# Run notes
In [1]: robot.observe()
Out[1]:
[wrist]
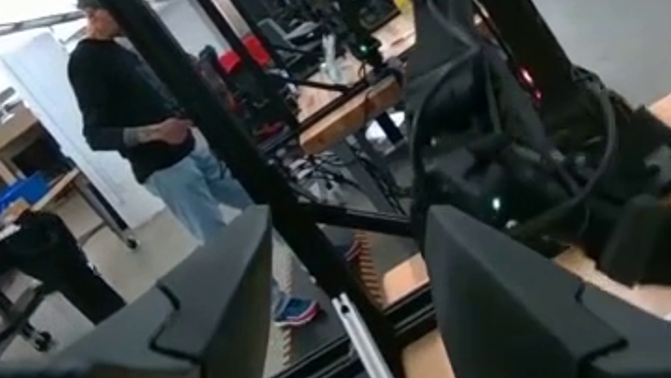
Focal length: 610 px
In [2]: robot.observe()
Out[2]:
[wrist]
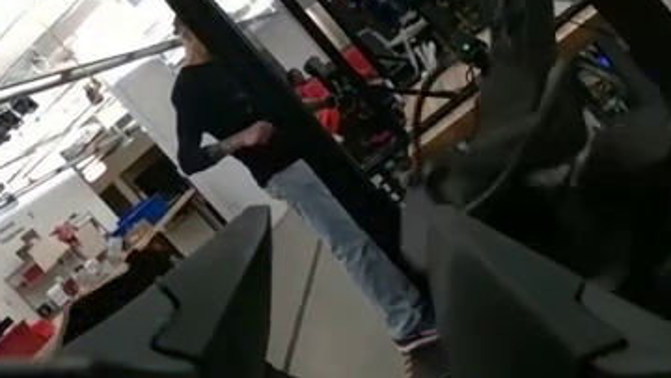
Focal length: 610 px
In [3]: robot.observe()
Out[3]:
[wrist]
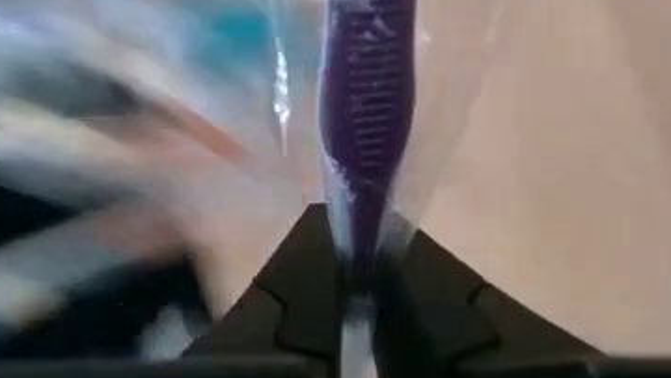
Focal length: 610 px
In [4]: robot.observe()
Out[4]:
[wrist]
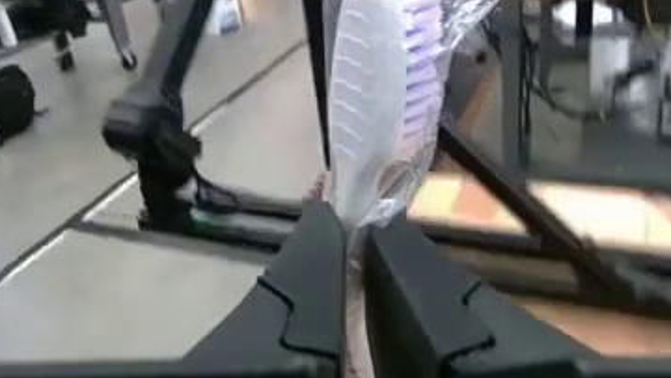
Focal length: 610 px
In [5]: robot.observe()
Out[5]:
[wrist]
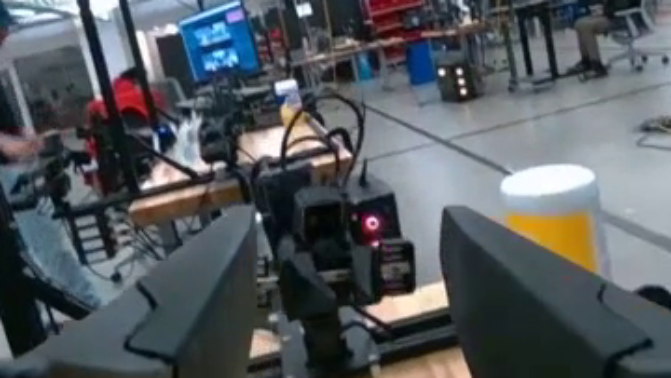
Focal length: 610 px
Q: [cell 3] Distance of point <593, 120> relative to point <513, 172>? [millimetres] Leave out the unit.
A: 38
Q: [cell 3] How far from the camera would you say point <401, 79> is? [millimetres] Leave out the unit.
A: 78
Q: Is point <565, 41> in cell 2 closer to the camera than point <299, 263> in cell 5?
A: no
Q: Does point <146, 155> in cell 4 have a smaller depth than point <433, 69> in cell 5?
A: yes
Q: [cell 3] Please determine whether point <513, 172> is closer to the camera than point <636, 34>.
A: no
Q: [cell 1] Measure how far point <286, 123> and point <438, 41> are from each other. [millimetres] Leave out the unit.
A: 1766
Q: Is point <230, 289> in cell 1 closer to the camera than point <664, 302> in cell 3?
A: yes
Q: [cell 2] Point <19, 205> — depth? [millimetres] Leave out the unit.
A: 5049
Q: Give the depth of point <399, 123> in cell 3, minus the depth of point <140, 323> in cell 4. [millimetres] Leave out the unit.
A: -1754
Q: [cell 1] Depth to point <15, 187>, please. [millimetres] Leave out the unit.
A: 4917
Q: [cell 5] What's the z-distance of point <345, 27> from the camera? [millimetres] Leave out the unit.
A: 5670
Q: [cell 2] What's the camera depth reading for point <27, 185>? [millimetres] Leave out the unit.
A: 5089
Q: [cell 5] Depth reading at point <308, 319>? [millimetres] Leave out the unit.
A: 791
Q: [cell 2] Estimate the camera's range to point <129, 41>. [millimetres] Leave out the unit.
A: 4850
